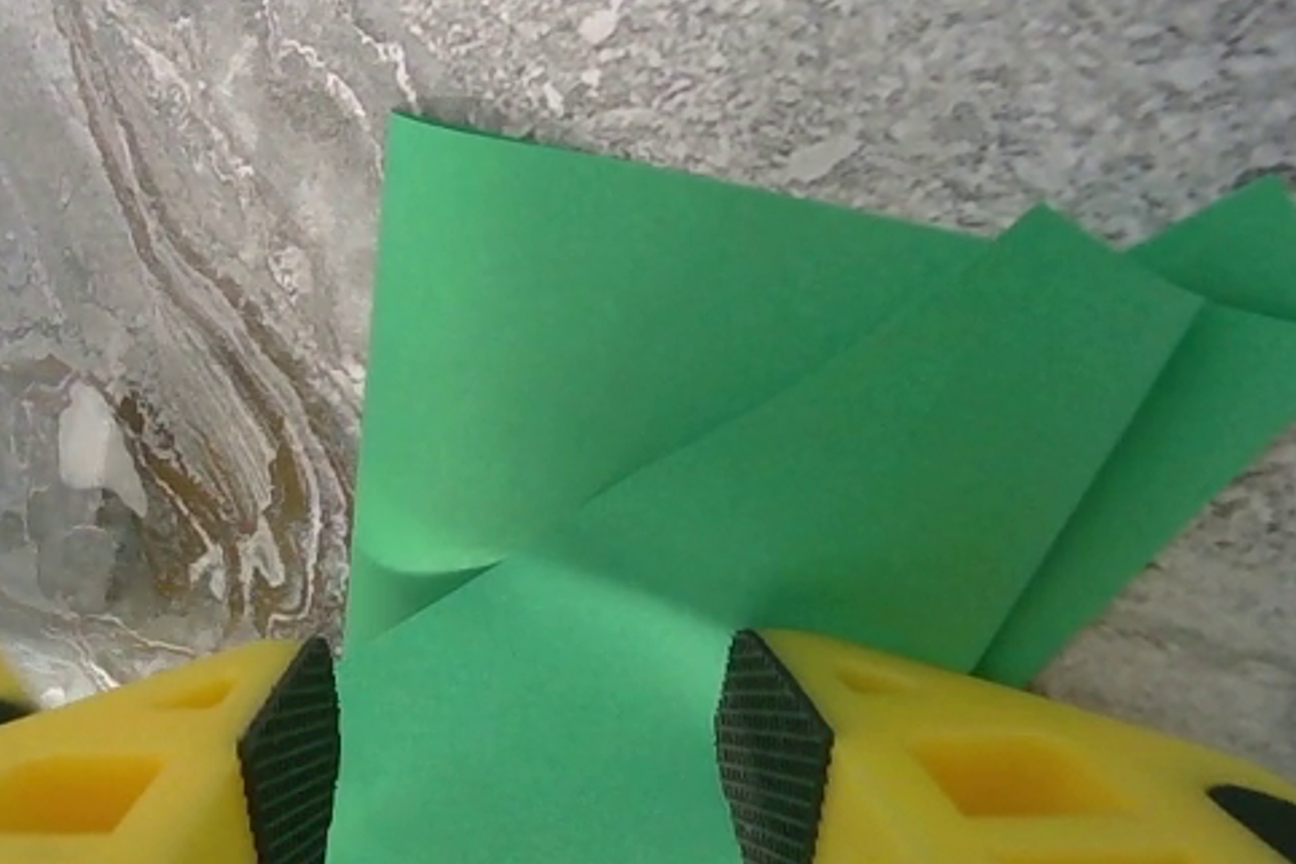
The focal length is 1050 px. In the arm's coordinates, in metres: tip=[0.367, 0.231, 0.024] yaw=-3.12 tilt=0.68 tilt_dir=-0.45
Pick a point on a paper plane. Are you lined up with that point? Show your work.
Paper plane: pixel (739, 419)
Going straight down, the gripper lands at: (598, 637)
Gap right in the image ~ 0.016 m
Gap up in the image ~ 0.025 m
Image right, in the arm's axes = (cos(yaw), sin(yaw)) = (cos(-3.12), sin(-3.12)) = (-1.000, -0.022)
Image up, in the arm's axes = (-sin(yaw), cos(yaw)) = (0.022, -1.000)
Move = gap right * image right + gap up * image up = 0.016 * (-1.000, -0.022) + 0.025 * (0.022, -1.000) = (-0.015, -0.025) m
Goal = tip + move = (0.367, 0.231) + (-0.015, -0.025) = (0.352, 0.206) m
Distance to move = sqrt((-0.015)**2 + (-0.025)**2) = 0.029 m
Lined up (within 0.02 m)? 0.029 >= 0.02, so no
